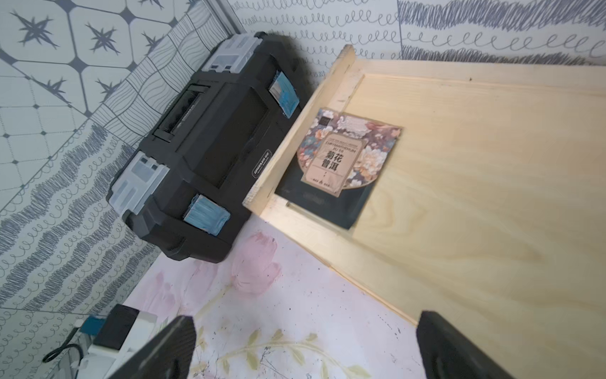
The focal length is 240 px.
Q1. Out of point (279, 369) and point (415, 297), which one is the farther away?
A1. Point (279, 369).

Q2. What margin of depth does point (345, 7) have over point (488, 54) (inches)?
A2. Roughly 2.7 inches.

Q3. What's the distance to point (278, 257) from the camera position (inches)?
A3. Roughly 16.9 inches.

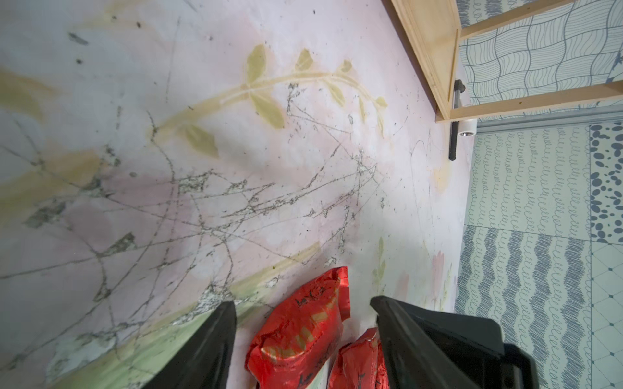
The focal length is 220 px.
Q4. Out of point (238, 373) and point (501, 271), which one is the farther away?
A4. Point (501, 271).

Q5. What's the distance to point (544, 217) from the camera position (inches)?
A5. Roughly 24.8 inches.

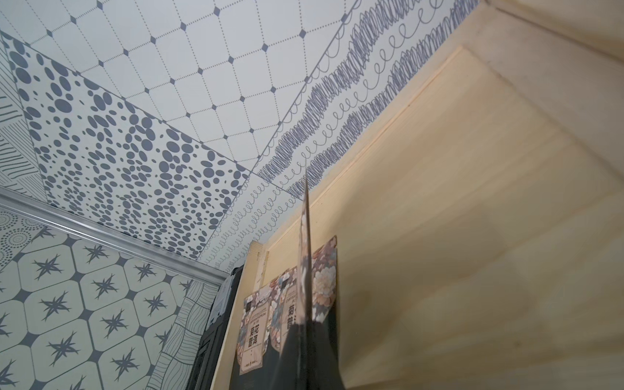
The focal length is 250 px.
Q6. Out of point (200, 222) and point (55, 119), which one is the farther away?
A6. Point (200, 222).

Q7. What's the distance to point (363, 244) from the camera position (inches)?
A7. Roughly 5.6 inches.

